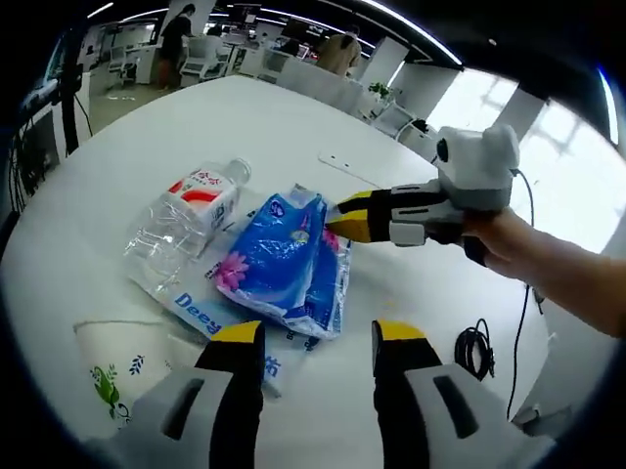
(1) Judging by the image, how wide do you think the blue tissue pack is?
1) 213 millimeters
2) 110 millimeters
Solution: 2)
